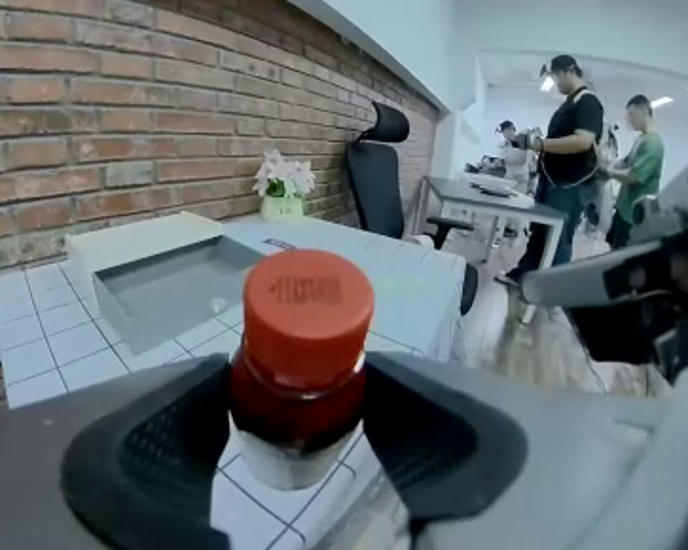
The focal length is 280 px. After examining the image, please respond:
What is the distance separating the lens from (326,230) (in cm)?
78.9

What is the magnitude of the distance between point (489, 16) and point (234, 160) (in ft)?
9.976

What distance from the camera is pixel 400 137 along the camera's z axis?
4.214ft

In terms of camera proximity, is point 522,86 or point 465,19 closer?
point 465,19

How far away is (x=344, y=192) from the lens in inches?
52.64

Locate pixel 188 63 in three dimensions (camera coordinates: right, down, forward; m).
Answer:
(-0.351, -0.489, 0.483)

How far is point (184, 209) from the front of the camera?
62.9 centimetres

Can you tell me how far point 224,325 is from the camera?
1.203ft

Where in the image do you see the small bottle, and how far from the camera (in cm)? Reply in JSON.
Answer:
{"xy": [304, 319], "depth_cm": 7.0}

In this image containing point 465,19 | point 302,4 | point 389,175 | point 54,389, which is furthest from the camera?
point 465,19

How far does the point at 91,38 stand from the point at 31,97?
167 mm

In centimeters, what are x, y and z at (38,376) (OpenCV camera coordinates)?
(-31.4, 13.2, 20.4)

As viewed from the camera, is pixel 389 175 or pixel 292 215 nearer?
pixel 292 215

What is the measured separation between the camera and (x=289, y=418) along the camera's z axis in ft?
0.295

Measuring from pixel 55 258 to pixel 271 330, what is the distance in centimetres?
63.1

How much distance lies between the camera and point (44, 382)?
0.202m

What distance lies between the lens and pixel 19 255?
1.076 ft

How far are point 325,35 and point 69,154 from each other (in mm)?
986
